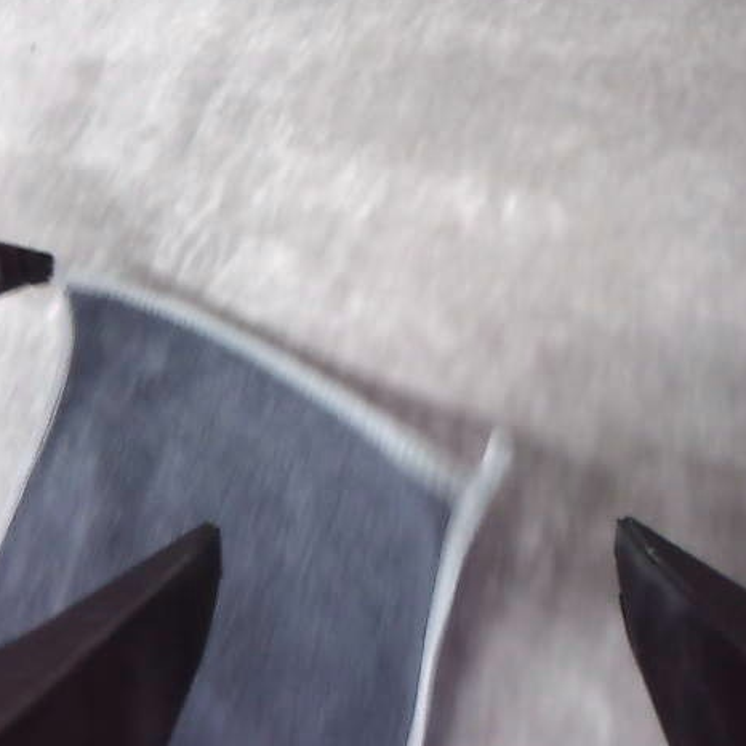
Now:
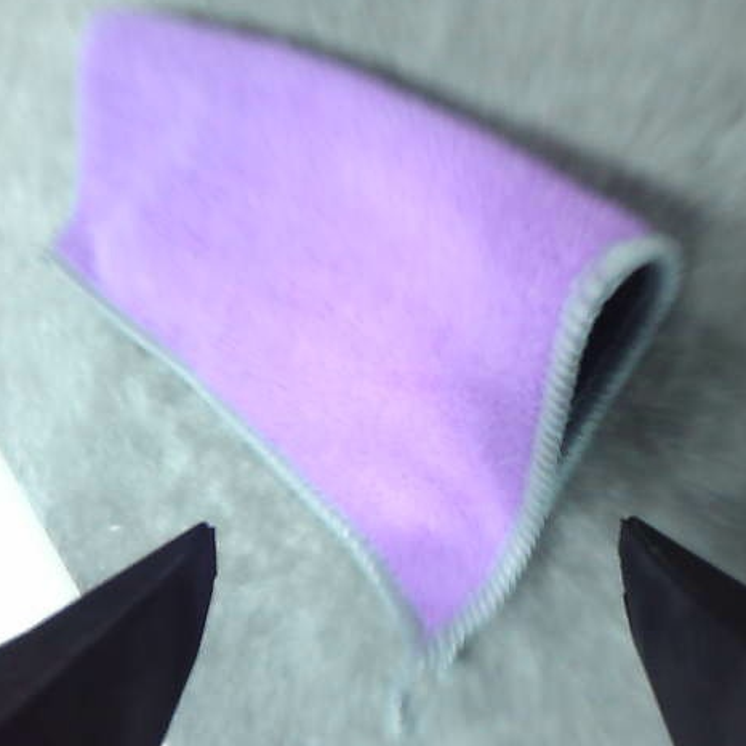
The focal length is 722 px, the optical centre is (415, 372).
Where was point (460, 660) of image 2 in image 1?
out of view
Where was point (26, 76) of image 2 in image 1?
out of view
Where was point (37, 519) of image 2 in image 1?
out of view
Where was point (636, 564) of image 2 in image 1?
on the gripper
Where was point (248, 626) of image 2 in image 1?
out of view
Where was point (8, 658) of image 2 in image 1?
on the gripper
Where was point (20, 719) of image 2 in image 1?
on the gripper
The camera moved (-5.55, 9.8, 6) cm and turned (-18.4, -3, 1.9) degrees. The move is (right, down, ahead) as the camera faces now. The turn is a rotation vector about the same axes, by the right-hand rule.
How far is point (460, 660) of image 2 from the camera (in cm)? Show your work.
Same point in image 1: out of view, so can't triangulate
Estimated depth ≈ 17.4 cm
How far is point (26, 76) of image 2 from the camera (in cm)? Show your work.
Same point in image 1: out of view, so can't triangulate
Estimated depth ≈ 36.2 cm
